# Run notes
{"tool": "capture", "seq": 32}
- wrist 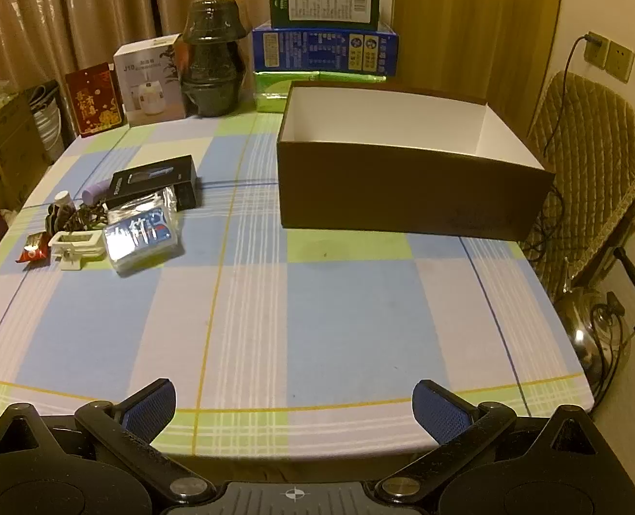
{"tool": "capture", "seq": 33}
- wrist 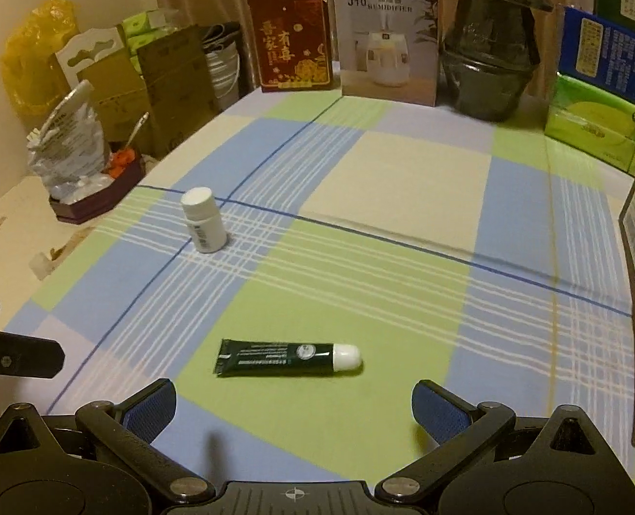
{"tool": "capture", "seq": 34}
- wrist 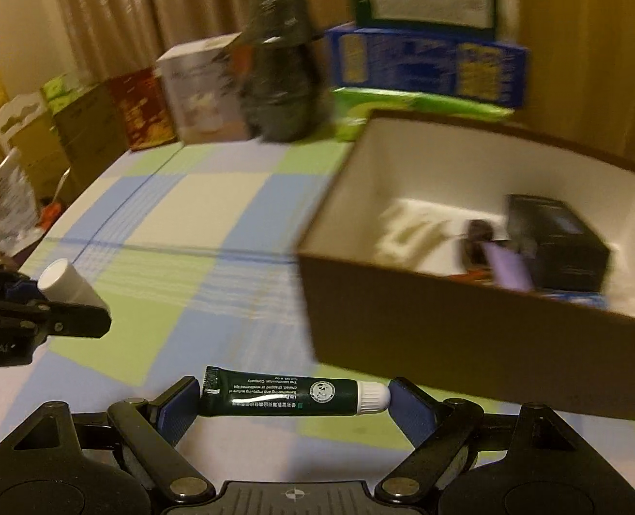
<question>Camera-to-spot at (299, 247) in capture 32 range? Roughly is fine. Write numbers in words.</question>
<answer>forty-two centimetres</answer>
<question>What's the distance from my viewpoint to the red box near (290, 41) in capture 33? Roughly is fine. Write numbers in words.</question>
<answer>forty-four centimetres</answer>
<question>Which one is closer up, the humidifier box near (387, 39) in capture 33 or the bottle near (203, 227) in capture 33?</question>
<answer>the bottle</answer>
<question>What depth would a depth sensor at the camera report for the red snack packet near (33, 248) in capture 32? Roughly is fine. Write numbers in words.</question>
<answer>thirty-eight centimetres</answer>
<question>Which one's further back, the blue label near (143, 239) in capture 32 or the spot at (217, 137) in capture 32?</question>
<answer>the spot at (217, 137) in capture 32</answer>
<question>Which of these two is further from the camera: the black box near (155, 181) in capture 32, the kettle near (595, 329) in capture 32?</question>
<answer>the kettle</answer>
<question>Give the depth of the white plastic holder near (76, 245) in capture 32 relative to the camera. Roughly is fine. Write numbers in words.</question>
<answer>thirty-eight centimetres</answer>
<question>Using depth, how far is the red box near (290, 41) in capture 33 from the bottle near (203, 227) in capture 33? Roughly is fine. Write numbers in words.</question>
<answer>thirty-four centimetres</answer>
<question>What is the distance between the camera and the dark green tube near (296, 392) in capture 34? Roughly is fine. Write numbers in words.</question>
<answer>thirteen centimetres</answer>
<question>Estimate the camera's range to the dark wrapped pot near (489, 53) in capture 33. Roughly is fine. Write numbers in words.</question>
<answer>thirty-five centimetres</answer>
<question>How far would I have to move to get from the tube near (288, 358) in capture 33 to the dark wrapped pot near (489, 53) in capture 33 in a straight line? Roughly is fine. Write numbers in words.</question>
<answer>forty centimetres</answer>
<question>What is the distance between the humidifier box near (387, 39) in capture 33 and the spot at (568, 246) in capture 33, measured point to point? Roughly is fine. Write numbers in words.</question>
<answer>thirty-three centimetres</answer>
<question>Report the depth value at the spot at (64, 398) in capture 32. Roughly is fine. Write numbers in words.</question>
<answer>twenty-six centimetres</answer>
